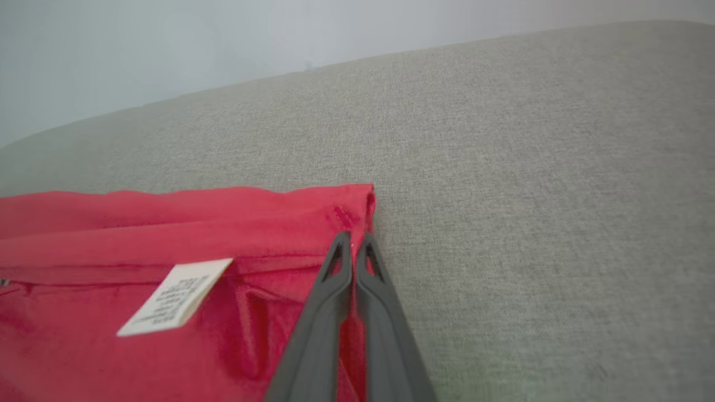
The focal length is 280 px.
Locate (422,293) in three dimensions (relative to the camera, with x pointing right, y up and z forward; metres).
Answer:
(0.027, -0.030, 0.115)

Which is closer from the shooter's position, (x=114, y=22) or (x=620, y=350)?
(x=620, y=350)

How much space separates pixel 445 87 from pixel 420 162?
0.090 meters

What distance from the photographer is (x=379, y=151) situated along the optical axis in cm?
17.2

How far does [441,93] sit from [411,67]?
0.061 meters

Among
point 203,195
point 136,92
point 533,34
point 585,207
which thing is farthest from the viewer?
point 136,92

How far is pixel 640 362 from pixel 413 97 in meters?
0.192

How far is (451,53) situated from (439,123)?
118 millimetres

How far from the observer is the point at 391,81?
0.231 metres

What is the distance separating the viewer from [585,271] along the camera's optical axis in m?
0.108

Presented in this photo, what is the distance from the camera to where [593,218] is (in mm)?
121

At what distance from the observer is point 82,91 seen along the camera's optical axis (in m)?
0.607

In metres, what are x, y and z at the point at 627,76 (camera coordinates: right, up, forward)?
(0.190, 0.102, 0.181)

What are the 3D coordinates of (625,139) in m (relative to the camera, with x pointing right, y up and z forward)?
(0.149, 0.046, 0.146)

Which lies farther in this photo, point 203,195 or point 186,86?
point 186,86

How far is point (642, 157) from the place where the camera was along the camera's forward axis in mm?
137

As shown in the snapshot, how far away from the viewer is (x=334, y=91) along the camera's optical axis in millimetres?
236

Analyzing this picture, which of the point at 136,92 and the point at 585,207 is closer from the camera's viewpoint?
the point at 585,207

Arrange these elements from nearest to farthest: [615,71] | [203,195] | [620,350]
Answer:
[620,350]
[203,195]
[615,71]

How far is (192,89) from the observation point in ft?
1.938

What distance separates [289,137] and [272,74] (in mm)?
449

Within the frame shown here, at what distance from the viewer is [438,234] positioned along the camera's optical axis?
0.423 feet

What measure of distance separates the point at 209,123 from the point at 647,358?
310mm
